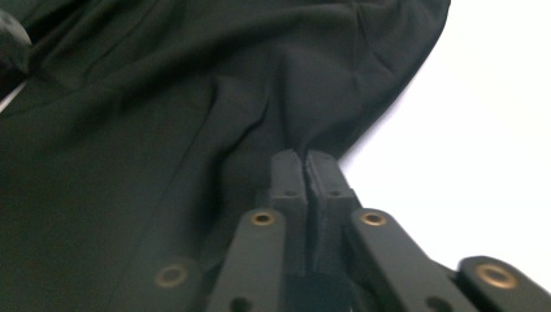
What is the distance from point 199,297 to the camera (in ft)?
0.167

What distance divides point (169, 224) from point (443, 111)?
0.134 meters

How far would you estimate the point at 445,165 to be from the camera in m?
0.125

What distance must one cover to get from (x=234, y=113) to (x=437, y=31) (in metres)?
0.125

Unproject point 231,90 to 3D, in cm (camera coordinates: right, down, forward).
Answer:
(-2.5, -3.7, 16.2)

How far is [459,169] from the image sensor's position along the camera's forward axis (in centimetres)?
12.3

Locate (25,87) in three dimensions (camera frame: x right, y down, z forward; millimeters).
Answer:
(-138, -38, 156)

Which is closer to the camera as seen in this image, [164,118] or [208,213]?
[208,213]

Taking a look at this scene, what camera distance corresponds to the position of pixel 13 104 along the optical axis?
144mm

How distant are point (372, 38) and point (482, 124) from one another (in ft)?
0.239

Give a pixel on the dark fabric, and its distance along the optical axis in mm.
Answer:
[161, 130], 154 mm

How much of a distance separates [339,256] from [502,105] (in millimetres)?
119

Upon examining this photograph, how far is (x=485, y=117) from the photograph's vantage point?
0.435ft

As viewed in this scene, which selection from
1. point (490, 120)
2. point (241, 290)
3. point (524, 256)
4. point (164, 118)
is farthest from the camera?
point (164, 118)

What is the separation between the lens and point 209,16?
0.178 metres

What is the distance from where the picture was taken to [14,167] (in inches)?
4.91

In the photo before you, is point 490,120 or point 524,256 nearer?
point 524,256

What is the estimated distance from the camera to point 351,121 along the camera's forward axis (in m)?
0.126
